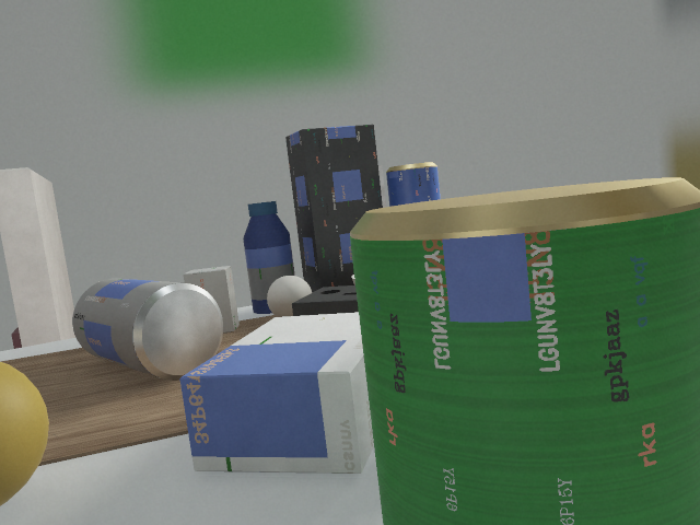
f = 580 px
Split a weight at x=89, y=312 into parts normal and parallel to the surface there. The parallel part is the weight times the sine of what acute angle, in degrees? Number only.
64
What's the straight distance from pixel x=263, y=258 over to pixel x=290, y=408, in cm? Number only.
36.9
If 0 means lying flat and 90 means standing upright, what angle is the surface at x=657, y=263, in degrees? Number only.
90
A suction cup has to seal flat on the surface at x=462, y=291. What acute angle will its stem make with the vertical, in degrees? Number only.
90
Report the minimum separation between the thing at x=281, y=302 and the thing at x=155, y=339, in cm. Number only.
9.3
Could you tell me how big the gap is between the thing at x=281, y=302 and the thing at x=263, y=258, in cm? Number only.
3.8
